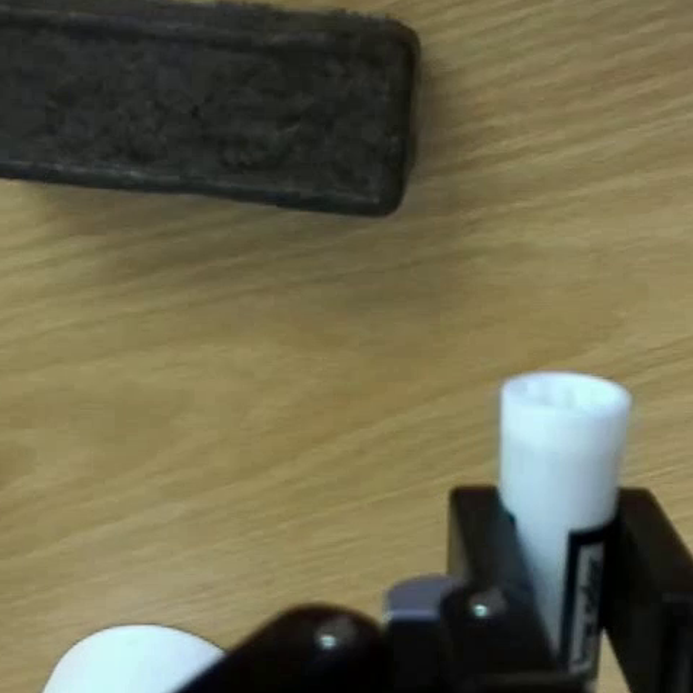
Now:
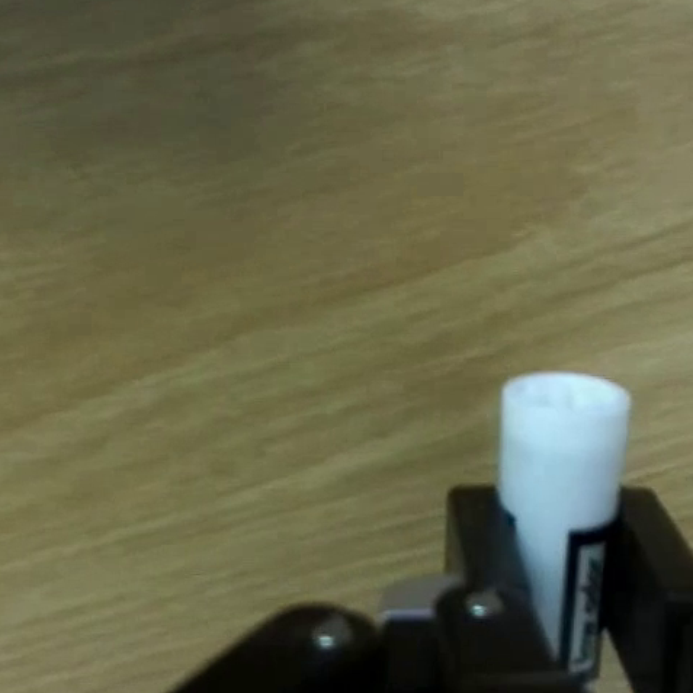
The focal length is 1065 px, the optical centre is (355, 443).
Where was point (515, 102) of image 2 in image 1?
[585, 282]
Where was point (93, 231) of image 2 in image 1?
[367, 345]
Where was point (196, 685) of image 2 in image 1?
on the gripper
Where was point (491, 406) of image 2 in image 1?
hidden
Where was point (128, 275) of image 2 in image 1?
[383, 366]
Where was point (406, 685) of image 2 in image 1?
on the gripper
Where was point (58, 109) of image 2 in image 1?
[354, 289]
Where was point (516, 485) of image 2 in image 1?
moved
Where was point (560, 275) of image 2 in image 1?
[612, 366]
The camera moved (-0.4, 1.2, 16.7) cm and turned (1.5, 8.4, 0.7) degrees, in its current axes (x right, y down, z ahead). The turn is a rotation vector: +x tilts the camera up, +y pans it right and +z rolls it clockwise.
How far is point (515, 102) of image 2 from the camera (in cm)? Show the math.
Match in image 1: (585, 282)
Lens distortion: small
Without the rotation = (585, 282) rotated by (-1.5, -8.4, -0.7) degrees = (423, 312)
Shift in y = 312 - 102 = 210 px
Pixels from centre = 312 - 443 = -131 px
Depth = (focal length × move down - pixels from centre × move ahead) / shift = (1065 × 1.2 - (-131) × 16.7) / 210 = (1278 - (-2187.7)) / 210 = 3465.7 / 210 = 16.5 cm
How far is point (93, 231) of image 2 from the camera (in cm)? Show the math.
Match in image 1: (367, 345)
Lens distortion: small
Without the rotation = (367, 345) rotated by (-1.5, -8.4, -0.7) degrees = (209, 373)
Shift in y = 373 - 231 = 142 px
Pixels from centre = 373 - 443 = -70 px
Depth = (focal length × move down - pixels from centre × move ahead) / shift = (1065 × 1.2 - (-70) × 16.7) / 142 = (1278 - (-1169)) / 142 = 2447 / 142 = 17.2 cm
